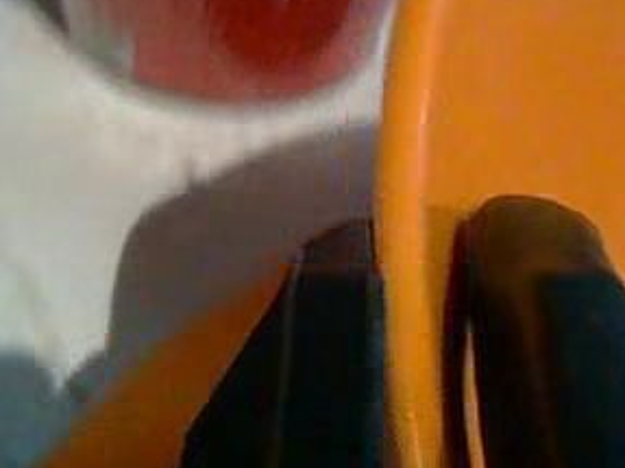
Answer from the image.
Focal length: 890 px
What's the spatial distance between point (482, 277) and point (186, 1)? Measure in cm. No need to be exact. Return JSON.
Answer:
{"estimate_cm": 16}
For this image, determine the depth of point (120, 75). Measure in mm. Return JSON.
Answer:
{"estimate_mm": 254}
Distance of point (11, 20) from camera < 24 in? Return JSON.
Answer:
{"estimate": true}
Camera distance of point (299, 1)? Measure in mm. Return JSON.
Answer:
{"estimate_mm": 224}
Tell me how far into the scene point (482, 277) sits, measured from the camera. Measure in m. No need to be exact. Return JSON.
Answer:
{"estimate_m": 0.08}
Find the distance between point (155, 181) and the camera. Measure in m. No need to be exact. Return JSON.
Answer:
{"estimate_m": 0.24}
